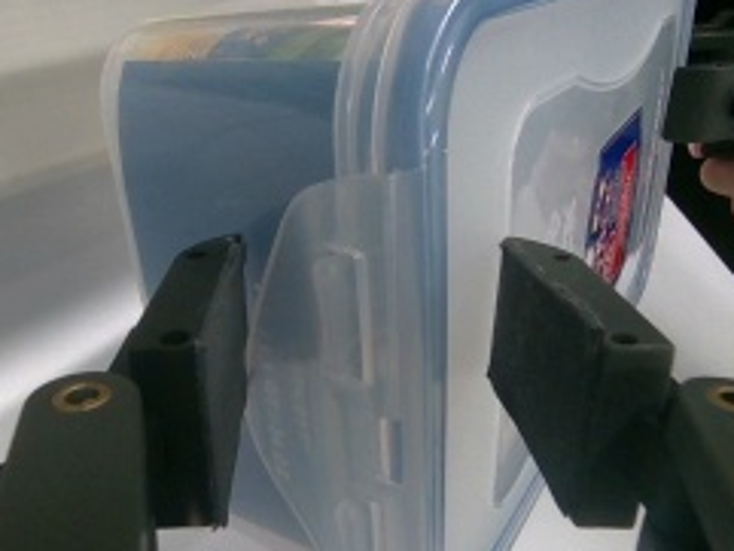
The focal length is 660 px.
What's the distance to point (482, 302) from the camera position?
12.2 cm

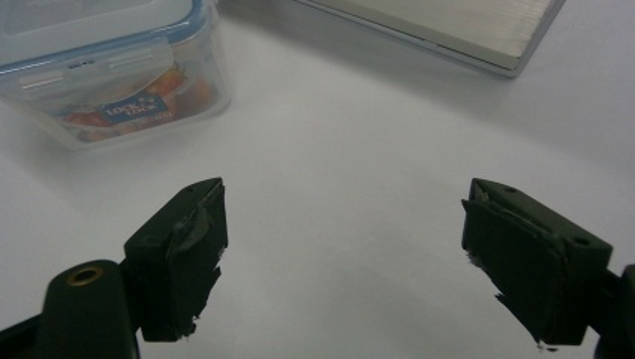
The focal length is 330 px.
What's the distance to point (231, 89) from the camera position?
22.0 cm

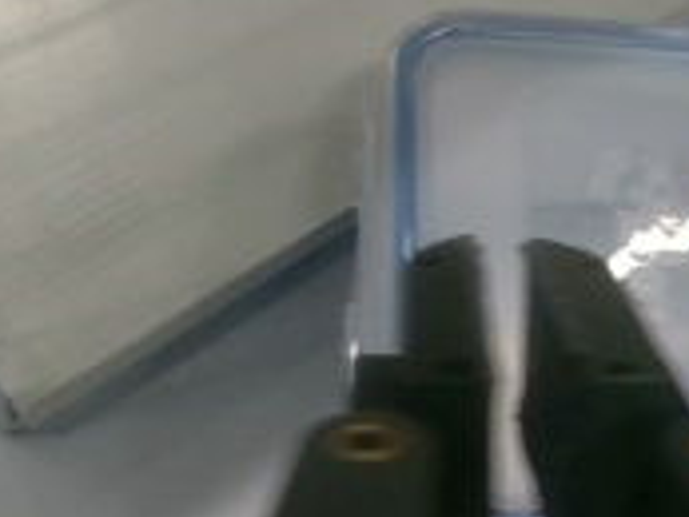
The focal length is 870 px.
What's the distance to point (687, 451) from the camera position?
7.2 cm

